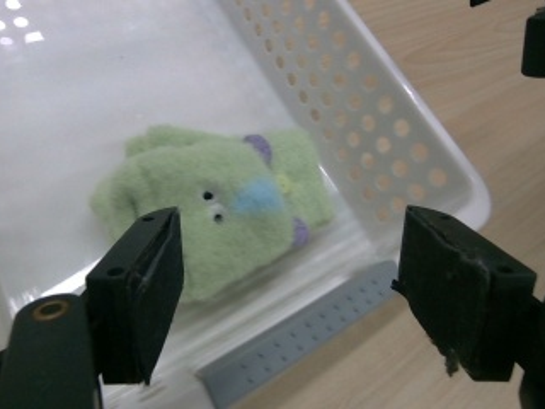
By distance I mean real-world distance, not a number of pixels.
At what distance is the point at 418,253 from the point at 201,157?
102 mm

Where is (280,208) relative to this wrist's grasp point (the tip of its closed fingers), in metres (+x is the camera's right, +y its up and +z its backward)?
(-0.004, 0.006, -0.059)

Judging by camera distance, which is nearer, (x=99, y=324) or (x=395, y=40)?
(x=99, y=324)

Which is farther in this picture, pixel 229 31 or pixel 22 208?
pixel 229 31

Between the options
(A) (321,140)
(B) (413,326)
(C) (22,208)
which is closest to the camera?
(C) (22,208)

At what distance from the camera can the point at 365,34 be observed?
0.187 metres

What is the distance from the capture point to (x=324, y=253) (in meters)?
0.224

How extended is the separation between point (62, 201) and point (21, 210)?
1.9 centimetres

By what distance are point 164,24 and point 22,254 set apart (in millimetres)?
179

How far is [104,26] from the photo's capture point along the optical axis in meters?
0.244

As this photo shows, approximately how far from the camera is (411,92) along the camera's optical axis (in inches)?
7.00

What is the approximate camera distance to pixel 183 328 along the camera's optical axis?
0.184 meters

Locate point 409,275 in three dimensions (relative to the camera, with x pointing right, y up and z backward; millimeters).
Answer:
(34, -17, -92)

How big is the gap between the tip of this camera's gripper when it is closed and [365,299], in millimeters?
38

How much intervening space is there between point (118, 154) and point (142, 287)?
162mm

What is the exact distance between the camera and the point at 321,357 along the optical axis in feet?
0.647

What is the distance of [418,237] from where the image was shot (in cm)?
8.8

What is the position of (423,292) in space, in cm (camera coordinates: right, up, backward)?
(3.5, -2.0, -8.6)

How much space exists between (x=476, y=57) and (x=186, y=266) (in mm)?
343

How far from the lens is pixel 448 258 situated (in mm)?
76

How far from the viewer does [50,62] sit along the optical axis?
0.221 m

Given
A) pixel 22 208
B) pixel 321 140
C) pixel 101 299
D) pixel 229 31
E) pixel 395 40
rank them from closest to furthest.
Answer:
1. pixel 101 299
2. pixel 22 208
3. pixel 321 140
4. pixel 229 31
5. pixel 395 40

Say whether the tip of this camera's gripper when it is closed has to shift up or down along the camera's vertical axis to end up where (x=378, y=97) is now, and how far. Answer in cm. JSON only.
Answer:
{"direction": "up", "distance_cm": 6.3}

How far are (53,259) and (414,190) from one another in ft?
0.611

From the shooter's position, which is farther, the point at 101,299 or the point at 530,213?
the point at 530,213

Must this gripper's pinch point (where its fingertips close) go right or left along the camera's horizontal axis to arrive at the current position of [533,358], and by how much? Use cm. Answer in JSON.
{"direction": "right", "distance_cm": 3.8}

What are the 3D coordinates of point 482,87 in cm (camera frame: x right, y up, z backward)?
(18.9, 10.5, -33.5)
